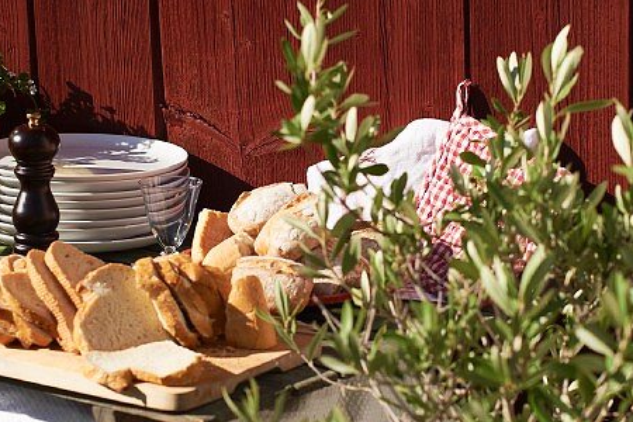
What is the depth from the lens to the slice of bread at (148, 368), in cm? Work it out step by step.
Opposite edges: (88, 371), (210, 362)
Real size across the line of sight ≈ 15.2 cm
Size in pixels = √((210 - 88)² + (371 - 362)²) = 122 px
Focal length ≈ 1530 px
Distance = focal length × real size / size in pixels = 1530 × 15.2 / 122 = 190.6 cm
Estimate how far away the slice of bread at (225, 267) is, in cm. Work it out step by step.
Opposite edges: (248, 235), (213, 286)
Real size across the line of sight ≈ 9.1 cm
Size in pixels = √((248 - 213)² + (286 - 235)²) = 62 px
Distance = focal length × real size / size in pixels = 1530 × 9.1 / 62 = 224.6 cm
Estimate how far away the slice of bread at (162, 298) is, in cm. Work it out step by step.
Opposite edges: (140, 259), (191, 348)
Real size across the line of sight ≈ 13.8 cm
Size in pixels = √((191 - 140)² + (348 - 259)²) = 103 px
Distance = focal length × real size / size in pixels = 1530 × 13.8 / 103 = 205.0 cm
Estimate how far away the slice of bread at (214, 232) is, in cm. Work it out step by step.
Opposite edges: (201, 210), (201, 260)
Real size across the line of sight ≈ 7.7 cm
Size in pixels = 260 - 210 = 50 px
Distance = focal length × real size / size in pixels = 1530 × 7.7 / 50 = 235.6 cm
